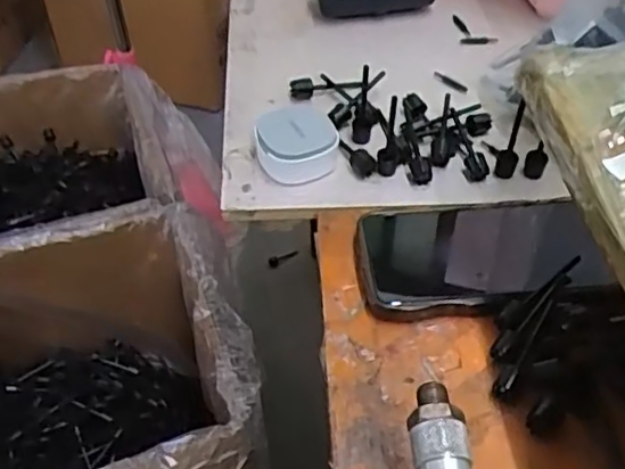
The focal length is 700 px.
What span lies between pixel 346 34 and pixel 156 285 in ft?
1.34

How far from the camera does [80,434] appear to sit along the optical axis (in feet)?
2.84

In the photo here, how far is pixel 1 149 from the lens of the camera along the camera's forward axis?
106.1cm

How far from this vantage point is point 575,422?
0.35m

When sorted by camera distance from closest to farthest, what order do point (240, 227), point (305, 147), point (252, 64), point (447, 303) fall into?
point (447, 303) → point (305, 147) → point (252, 64) → point (240, 227)

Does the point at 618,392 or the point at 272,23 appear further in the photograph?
the point at 272,23

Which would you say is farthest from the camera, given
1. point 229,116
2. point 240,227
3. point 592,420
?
point 240,227

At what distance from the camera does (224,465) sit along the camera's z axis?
2.128 feet

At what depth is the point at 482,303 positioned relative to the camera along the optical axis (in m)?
0.41

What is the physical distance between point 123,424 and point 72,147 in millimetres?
438

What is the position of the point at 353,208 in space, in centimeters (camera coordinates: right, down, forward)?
(2.8, -1.7, 47.4)

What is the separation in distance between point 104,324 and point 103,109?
1.187ft

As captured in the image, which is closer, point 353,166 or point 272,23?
point 353,166

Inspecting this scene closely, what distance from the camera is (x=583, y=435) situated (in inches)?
13.78

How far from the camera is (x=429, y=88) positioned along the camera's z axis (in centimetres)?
53.7

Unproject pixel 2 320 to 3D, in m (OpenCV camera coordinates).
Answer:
(-0.363, 0.101, 0.838)

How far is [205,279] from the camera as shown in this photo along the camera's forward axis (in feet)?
2.46

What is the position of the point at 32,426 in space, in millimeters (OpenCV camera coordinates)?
(-335, 229, 853)

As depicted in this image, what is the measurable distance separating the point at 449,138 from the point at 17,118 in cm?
77.3

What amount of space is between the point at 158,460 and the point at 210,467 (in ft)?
0.15

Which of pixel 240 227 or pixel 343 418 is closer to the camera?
pixel 343 418

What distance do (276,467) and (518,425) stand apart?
0.75 m

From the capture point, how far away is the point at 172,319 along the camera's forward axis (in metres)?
0.90
